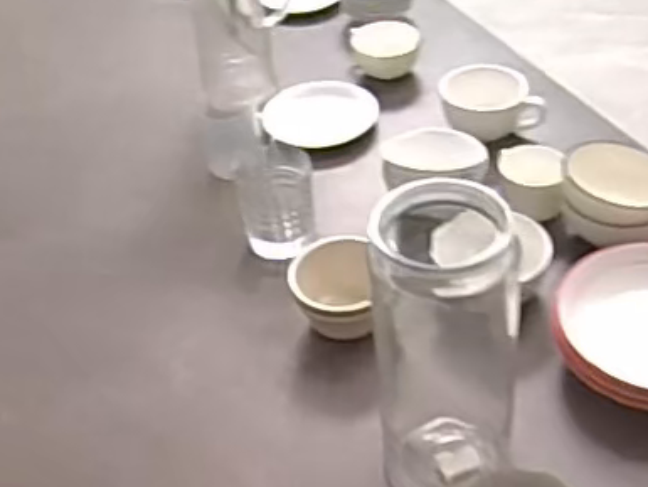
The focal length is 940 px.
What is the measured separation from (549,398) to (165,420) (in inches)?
13.55

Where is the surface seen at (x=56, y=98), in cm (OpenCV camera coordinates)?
(-36.6, -19.9, 129.3)

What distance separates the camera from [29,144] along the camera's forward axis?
1.218 metres

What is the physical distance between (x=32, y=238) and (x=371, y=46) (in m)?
0.484

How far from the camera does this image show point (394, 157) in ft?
3.319

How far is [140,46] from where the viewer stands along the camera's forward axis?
1.370 meters

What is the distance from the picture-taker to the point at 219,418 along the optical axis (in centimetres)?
84.9

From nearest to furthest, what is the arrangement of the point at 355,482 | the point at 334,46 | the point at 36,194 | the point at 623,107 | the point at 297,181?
the point at 355,482
the point at 297,181
the point at 36,194
the point at 334,46
the point at 623,107

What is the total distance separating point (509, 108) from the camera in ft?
3.569

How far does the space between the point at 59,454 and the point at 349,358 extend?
26.7cm

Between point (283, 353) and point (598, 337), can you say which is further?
point (283, 353)

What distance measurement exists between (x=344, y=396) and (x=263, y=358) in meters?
0.097

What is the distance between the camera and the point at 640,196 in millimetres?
916

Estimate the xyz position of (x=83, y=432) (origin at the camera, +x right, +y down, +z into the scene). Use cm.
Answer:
(-21.3, 16.7, 85.1)

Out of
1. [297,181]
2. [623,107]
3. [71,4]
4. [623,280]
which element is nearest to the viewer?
[623,280]

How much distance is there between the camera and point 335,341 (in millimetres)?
888

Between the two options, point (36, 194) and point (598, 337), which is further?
point (36, 194)

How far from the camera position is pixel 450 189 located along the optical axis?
64.7 cm

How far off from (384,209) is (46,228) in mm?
560

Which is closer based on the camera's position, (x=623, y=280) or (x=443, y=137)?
(x=623, y=280)

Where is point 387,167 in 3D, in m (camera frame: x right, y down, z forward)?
(0.069, -0.082, 1.006)

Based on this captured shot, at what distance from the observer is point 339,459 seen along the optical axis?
2.591 feet

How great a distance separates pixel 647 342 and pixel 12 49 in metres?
1.036
